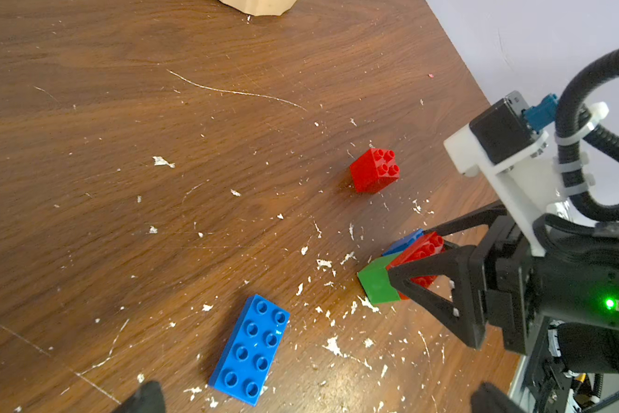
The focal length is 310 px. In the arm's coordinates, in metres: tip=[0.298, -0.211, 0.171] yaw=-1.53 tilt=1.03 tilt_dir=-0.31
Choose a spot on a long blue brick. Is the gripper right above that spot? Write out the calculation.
Long blue brick: pixel (238, 378)
Where the gripper would land: (202, 379)
Gap right in the picture ≈ 0.018 m
Gap up in the picture ≈ 0.001 m
Picture right, in the arm's axes = (cos(yaw), sin(yaw)) = (cos(-1.53), sin(-1.53)) = (0.041, -0.999)
Picture up, in the arm's axes = (-sin(yaw), cos(yaw)) = (0.999, 0.041)
Move = gap right * picture right + gap up * picture up = 0.018 * (0.041, -0.999) + 0.001 * (0.999, 0.041) = (0.002, -0.018) m
New position = tip + move = (0.298, -0.211) + (0.002, -0.018) = (0.300, -0.229) m
Distance to move = sqrt(0.002^2 + (-0.018)^2) = 0.018 m
Lined up (within 0.02 m)? 0.018 < 0.02, so yes
